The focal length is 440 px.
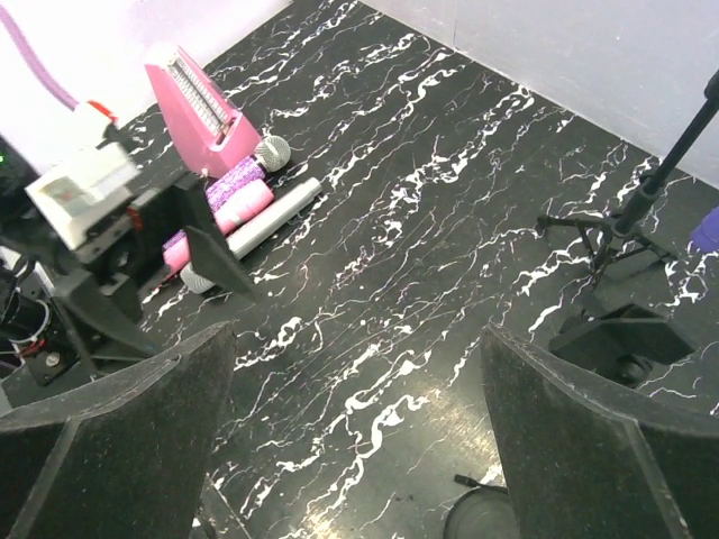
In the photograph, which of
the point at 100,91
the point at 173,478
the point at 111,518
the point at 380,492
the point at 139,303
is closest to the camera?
the point at 111,518

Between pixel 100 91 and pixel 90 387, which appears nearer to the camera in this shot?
pixel 90 387

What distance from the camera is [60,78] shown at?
0.73 metres

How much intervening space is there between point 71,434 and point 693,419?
0.10 m

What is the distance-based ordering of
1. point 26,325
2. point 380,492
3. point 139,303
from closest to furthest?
point 139,303 < point 380,492 < point 26,325

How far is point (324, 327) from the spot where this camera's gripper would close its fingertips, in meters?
0.42

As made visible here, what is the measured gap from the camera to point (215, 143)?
2.129 ft

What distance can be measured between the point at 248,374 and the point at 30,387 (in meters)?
0.32

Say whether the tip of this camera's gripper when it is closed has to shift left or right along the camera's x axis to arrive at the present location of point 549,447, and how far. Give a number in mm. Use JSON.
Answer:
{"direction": "right", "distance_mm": 42}

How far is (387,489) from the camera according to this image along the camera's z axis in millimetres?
475

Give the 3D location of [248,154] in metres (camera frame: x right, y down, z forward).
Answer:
(-0.177, -0.190, 0.699)

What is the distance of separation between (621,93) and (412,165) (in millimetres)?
291

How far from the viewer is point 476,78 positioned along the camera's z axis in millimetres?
713

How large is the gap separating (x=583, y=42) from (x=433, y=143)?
0.763 ft

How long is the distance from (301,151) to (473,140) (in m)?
0.27

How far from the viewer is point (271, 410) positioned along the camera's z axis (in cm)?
53.3

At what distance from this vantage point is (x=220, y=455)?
519 millimetres

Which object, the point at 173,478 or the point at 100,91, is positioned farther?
the point at 100,91

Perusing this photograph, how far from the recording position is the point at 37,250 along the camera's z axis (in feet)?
1.06

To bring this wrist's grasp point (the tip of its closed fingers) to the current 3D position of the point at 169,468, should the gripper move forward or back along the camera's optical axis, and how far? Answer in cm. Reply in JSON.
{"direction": "back", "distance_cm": 5.2}

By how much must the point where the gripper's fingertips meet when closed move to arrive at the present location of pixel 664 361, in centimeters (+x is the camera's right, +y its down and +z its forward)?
(16.5, 2.7, 8.4)

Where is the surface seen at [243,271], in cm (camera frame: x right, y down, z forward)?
(-10.3, -0.2, 38.9)

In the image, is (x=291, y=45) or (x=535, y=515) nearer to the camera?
(x=535, y=515)

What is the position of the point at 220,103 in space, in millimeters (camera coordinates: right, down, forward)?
(-204, -249, 642)

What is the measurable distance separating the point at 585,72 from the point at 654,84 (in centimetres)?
9.1

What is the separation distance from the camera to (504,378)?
0.401 feet

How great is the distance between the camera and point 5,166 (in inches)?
11.31
